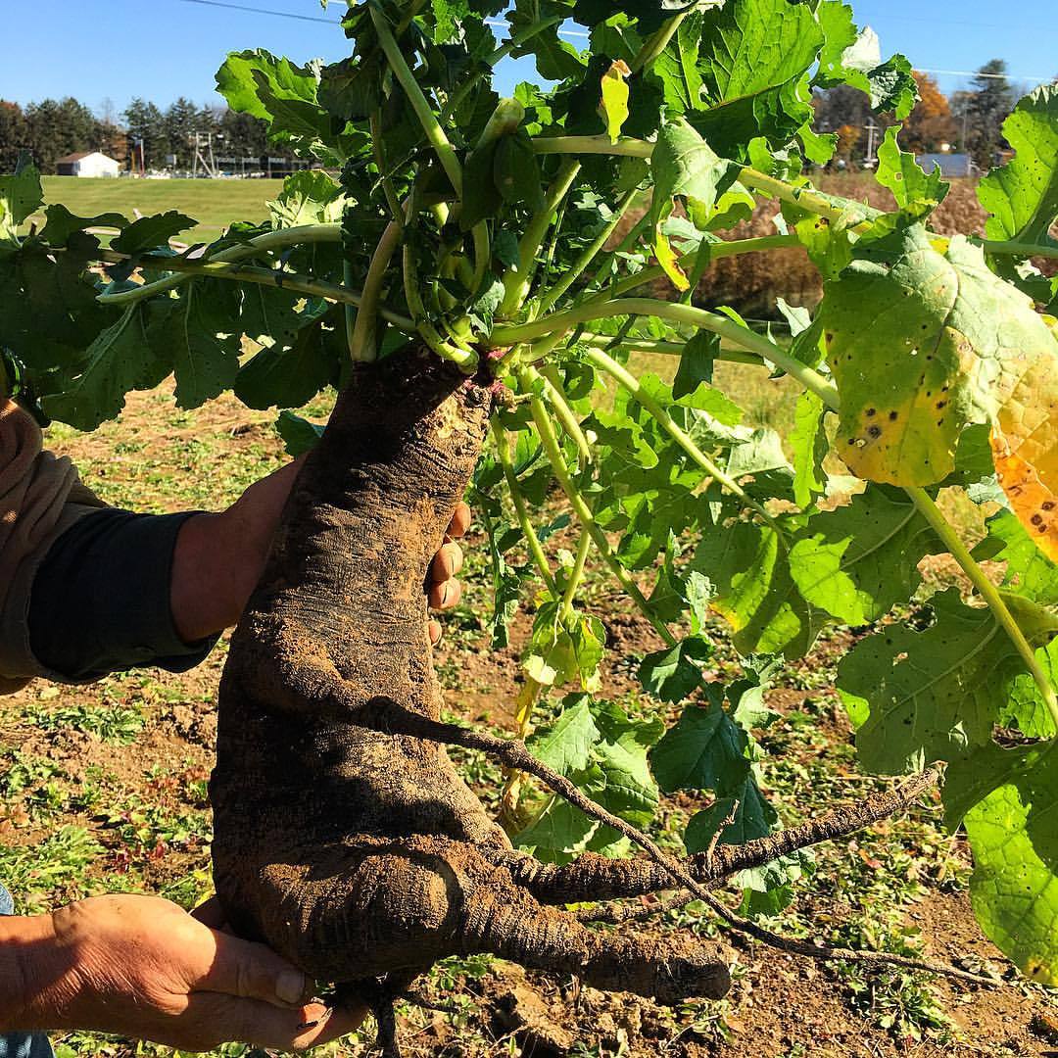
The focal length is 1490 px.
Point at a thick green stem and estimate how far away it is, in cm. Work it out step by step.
Position in the image: (674, 316)
Endpoints: (493, 329), (836, 389)
Span in pixels = sqrt((836 - 493)^2 + (389 - 329)^2) = 348 px
Real span ≈ 18.1 cm
Depth = focal length * real span / span in pixels = 1490 * 18.1 / 348 = 77.5 cm
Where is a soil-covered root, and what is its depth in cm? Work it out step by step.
Position in the image: (332, 757)
Endpoints: (354, 377), (422, 969)
Span in pixels = sqrt((422 - 354)^2 + (969 - 377)^2) = 596 px
Real span ≈ 34.4 cm
Depth = focal length * real span / span in pixels = 1490 * 34.4 / 596 = 86.0 cm
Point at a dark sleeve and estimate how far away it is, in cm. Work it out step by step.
Position in the image: (109, 599)
Endpoints: (86, 679), (136, 514)
Span in pixels = sqrt((136 - 86)^2 + (679 - 514)^2) = 172 px
Real span ≈ 11.8 cm
Depth = focal length * real span / span in pixels = 1490 * 11.8 / 172 = 102.2 cm
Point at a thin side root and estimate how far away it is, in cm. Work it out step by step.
Position in the image: (640, 839)
Endpoints: (373, 703), (1000, 983)
Span in pixels = sqrt((1000 - 373)^2 + (983 - 703)^2) = 687 px
Real span ≈ 36.1 cm
Depth = focal length * real span / span in pixels = 1490 * 36.1 / 687 = 78.3 cm
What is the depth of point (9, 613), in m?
1.00
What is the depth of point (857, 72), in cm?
93.2
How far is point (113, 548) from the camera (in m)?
1.03
